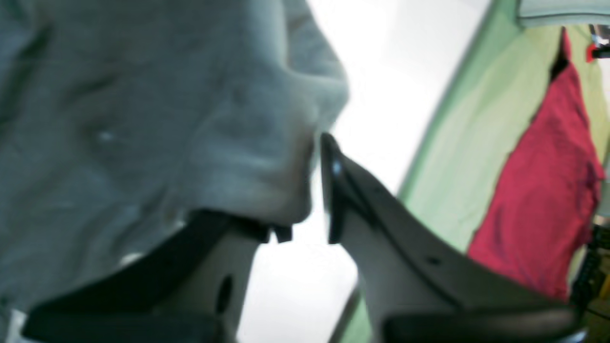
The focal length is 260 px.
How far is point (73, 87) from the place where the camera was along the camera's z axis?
0.116 metres

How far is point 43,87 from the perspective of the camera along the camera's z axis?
0.111 metres

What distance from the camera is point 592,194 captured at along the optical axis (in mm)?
691

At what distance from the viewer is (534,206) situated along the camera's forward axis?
1.524 feet

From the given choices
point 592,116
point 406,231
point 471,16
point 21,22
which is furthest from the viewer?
point 592,116

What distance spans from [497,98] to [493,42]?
68 millimetres

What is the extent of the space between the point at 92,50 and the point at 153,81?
26 millimetres

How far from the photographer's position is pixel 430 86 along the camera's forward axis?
25.9 cm

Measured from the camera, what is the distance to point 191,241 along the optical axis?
6.8 centimetres

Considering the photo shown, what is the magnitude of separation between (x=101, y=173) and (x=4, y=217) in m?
0.041

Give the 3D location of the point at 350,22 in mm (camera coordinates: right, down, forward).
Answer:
(34, -112, 195)

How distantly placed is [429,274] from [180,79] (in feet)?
0.445

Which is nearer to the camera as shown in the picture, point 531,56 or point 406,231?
point 406,231

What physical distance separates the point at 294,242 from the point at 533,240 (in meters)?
0.539

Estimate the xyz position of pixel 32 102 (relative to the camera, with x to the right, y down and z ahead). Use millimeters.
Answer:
(-117, -30, 110)

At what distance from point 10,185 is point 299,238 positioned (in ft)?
0.548

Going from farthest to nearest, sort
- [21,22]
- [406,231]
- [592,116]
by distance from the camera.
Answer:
[592,116] → [21,22] → [406,231]

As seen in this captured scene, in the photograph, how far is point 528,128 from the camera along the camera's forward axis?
1.258 feet

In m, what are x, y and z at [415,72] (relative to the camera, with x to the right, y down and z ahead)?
(0.103, -0.093, 0.244)

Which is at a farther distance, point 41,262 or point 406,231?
point 41,262

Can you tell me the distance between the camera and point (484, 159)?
334 mm

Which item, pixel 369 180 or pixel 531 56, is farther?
pixel 531 56

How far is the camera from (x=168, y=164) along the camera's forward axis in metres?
0.135
